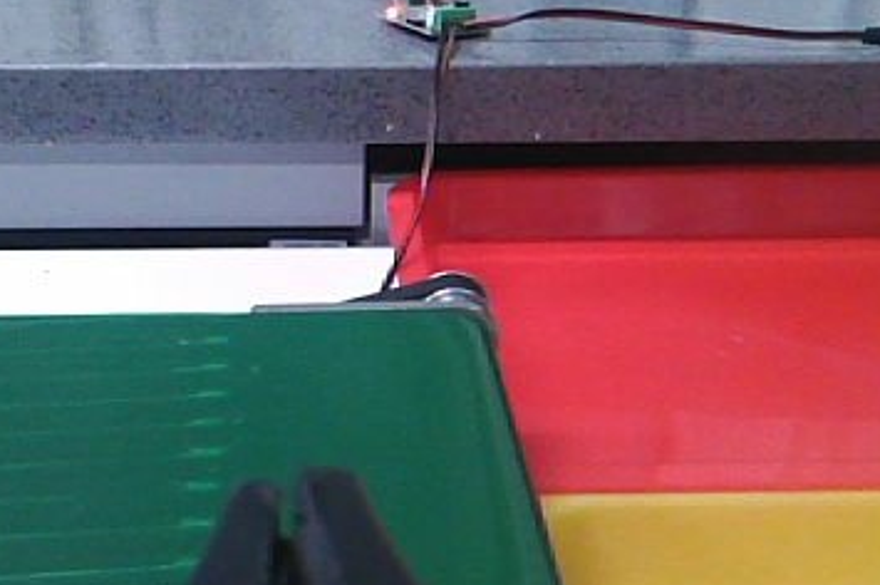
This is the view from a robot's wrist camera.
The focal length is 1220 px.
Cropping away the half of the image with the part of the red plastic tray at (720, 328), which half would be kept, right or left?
left
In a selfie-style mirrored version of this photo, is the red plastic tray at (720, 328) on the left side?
yes
